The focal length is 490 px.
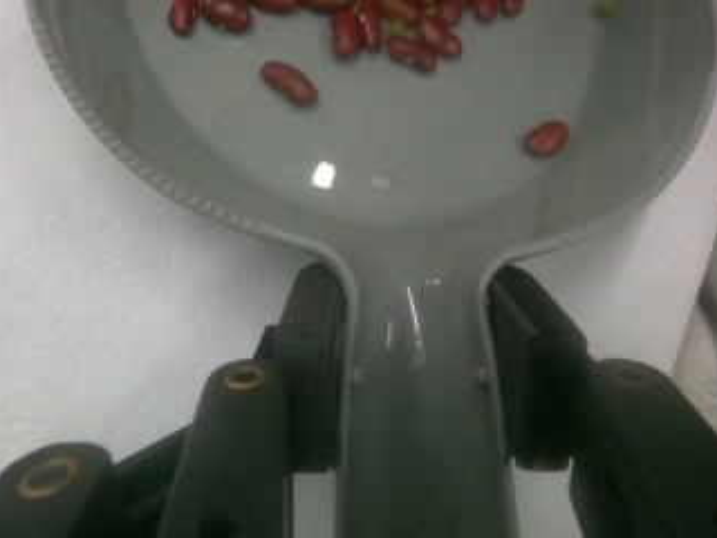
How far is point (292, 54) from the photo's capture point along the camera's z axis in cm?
14.0

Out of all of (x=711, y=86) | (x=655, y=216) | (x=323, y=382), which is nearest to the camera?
(x=323, y=382)

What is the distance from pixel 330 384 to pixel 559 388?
3.4 cm

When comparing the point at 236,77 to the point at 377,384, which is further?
the point at 236,77

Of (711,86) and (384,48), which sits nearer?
(711,86)

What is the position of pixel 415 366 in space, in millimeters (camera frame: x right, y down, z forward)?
(9, 16, 78)

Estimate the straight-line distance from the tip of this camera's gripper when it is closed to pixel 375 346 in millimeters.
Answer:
33

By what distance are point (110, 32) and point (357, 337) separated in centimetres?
10.0

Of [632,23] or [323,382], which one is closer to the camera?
[323,382]

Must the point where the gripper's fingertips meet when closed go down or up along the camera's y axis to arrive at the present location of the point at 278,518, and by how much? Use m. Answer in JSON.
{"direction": "down", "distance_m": 0.017}

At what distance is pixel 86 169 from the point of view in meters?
0.128

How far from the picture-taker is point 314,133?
0.129m

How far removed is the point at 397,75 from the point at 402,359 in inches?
3.80

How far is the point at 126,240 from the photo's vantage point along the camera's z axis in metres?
0.123

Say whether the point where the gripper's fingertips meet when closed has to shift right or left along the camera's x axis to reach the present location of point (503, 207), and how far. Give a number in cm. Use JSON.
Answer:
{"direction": "right", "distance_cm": 2.5}

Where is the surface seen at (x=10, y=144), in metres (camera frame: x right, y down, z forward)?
(-0.091, -0.033, 0.127)

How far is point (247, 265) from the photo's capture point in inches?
4.91

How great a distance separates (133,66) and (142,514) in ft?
0.341

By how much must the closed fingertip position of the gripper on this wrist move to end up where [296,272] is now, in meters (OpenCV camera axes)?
(-0.025, -0.007, 0.002)

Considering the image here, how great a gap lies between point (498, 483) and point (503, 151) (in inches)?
3.55

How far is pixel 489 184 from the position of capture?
126 millimetres

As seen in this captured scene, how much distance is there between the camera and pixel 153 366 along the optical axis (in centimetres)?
11.5

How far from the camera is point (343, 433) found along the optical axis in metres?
0.076

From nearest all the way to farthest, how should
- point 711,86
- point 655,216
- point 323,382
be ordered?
point 323,382 → point 711,86 → point 655,216

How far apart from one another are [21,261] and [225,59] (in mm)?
74

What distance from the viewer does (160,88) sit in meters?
0.123

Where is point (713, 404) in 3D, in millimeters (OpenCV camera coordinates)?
(162, 62, 218)
